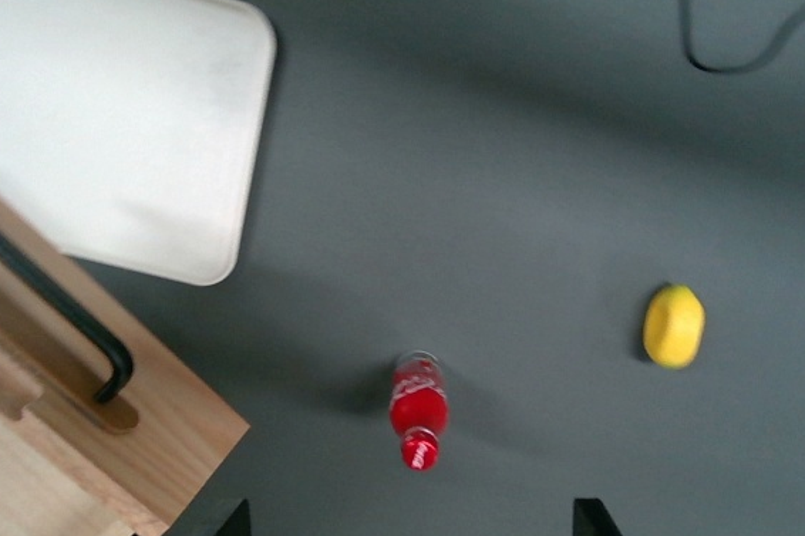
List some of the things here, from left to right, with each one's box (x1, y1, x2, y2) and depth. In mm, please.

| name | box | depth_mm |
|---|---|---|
| red soda bottle | [390, 351, 449, 471] | 467 |
| yellow lemon | [643, 284, 705, 368] | 549 |

